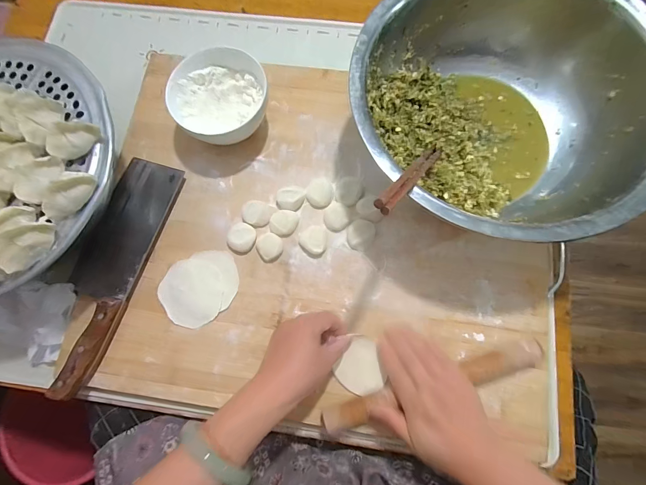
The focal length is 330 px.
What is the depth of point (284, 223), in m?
0.423
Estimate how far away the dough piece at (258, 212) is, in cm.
43.8
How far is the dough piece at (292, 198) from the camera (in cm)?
44.2
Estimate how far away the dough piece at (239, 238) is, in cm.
42.8
